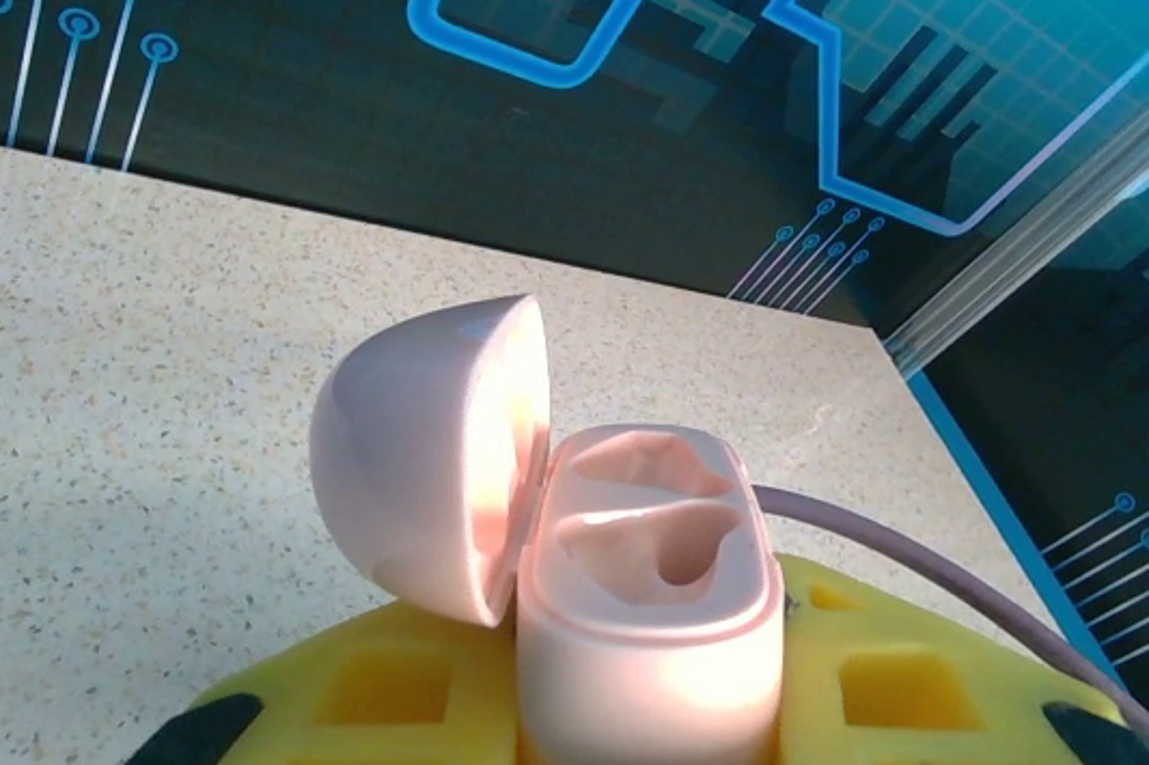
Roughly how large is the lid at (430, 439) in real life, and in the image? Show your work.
Actual size ≈ 2.8 cm
Edge pixels: (430, 313), (430, 608)
Size in pixels = 608 - 313 = 295 px
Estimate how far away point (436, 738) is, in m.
0.062
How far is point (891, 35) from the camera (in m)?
0.618
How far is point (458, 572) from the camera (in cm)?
6.9
